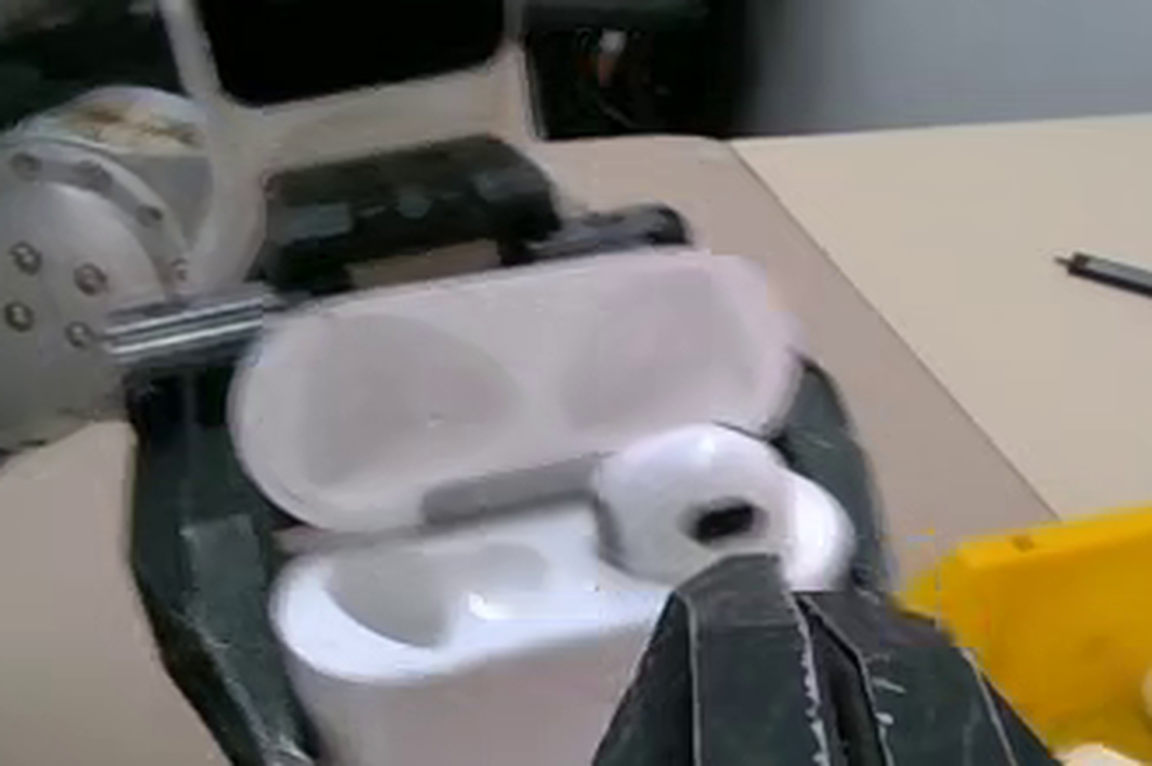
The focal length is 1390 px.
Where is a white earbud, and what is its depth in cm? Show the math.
Position in the image: (691, 498)
Opposite edges: (603, 522), (791, 480)
Span in the image = sqrt((791 - 603)^2 + (522 - 480)^2) = 193 px
Real span: about 1.9 cm
Depth = focal length * real span / span in the image = 1390 * 1.9 / 193 = 13.7 cm
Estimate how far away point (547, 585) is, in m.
0.132
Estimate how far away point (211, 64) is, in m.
0.168
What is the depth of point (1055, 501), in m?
0.518
